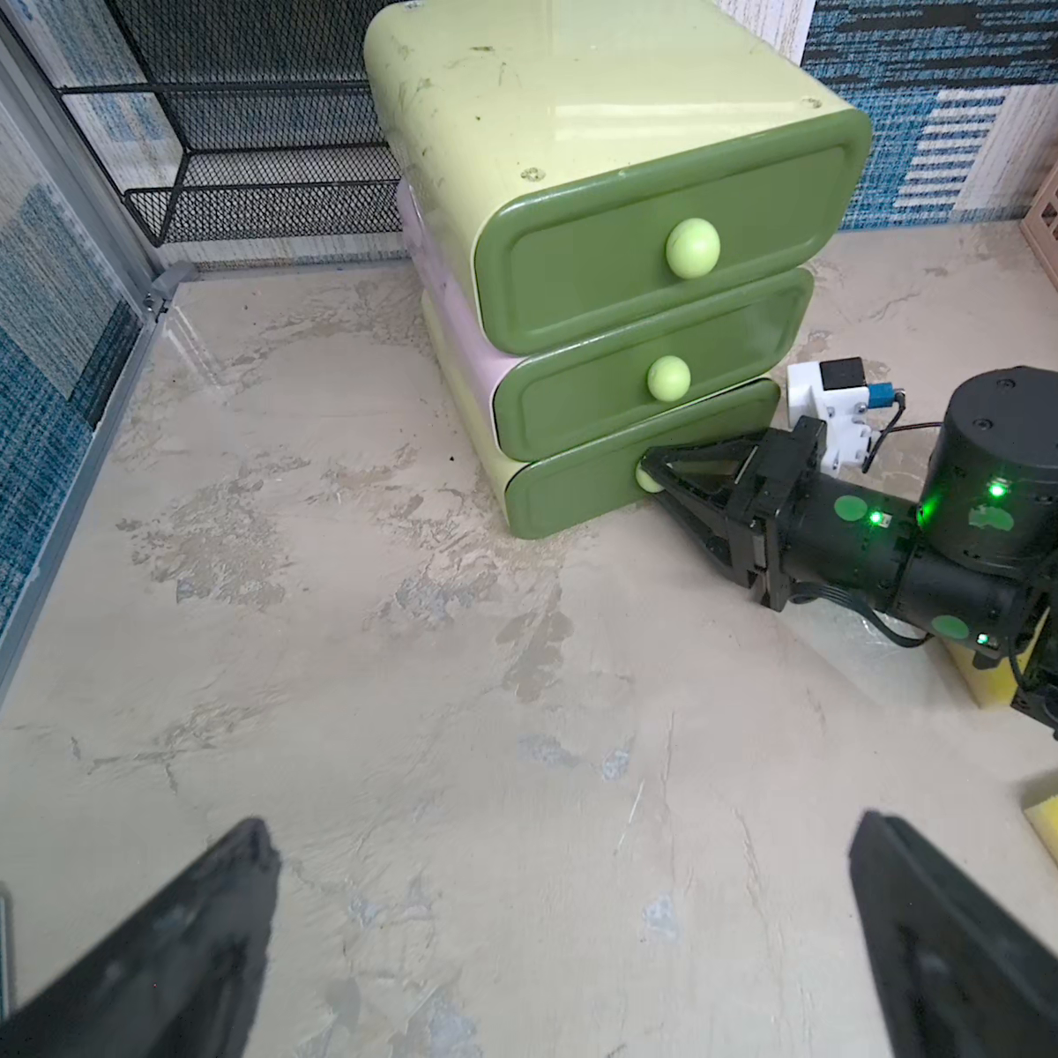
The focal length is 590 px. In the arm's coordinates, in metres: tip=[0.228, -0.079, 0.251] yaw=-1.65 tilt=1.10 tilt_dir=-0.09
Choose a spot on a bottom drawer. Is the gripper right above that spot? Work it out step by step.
Bottom drawer: pixel (551, 494)
Going straight down, the gripper lands at: (570, 937)
Error right in the image ≈ -0.012 m
Error up in the image ≈ 0.215 m
Image right, in the arm's axes = (cos(yaw), sin(yaw)) = (cos(-1.65), sin(-1.65)) = (-0.079, -0.997)
Image up, in the arm's axes = (-sin(yaw), cos(yaw)) = (0.997, -0.079)
Move = error right × image right + error up × image up = -0.012 × (-0.079, -0.997) + 0.215 × (0.997, -0.079) = (0.215, -0.005) m
New position = tip + move = (0.228, -0.079) + (0.215, -0.005) = (0.443, -0.084) m
Distance to move = √(0.215² + (-0.005)²) = 0.215 m
Lined up (within 0.02 m)? 0.215 ≥ 0.02, so no
